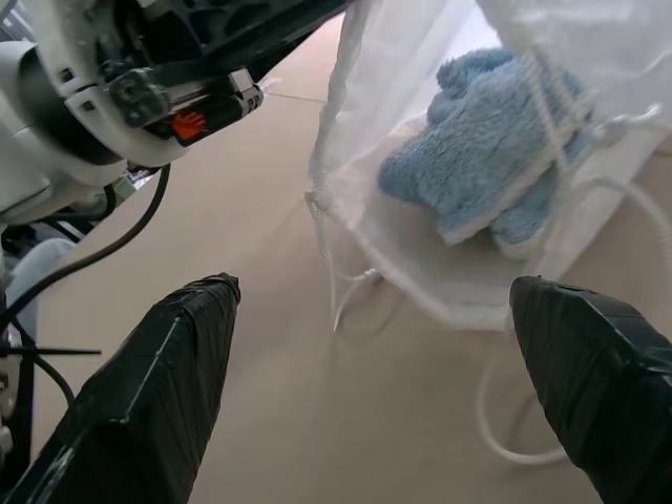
<question>At what distance from the camera does the fluffy light-blue towel at (495, 159) appear? (Unit: inches) Format: JSON</question>
<answer>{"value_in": 6.7}</answer>
